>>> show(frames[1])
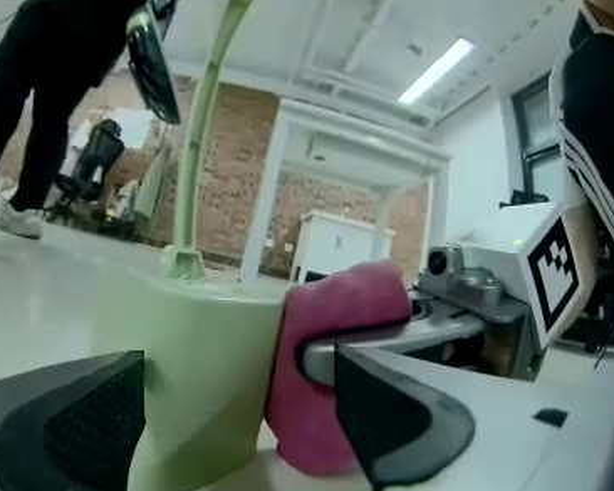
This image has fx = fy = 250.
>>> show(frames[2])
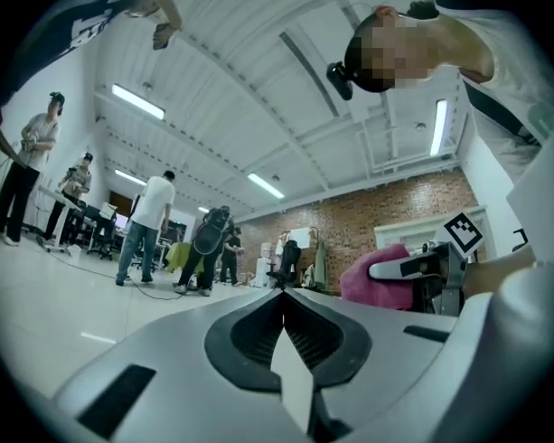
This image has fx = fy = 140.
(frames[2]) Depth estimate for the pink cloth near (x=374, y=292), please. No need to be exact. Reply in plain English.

The depth is 0.2 m.

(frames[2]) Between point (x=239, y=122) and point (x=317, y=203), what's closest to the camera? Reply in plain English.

Closer: point (x=239, y=122)

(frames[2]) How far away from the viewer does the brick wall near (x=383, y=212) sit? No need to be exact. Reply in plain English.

Estimated at 2.5 m.

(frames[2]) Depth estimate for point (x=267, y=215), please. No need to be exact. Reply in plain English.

Somewhere near 4.9 m.

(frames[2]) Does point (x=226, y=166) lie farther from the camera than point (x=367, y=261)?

Yes

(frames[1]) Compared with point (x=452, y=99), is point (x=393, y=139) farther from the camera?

No

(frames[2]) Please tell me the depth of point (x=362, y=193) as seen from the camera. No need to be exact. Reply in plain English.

Maybe 3.0 m.

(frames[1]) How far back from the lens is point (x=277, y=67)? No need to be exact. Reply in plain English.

Approximately 3.2 m.

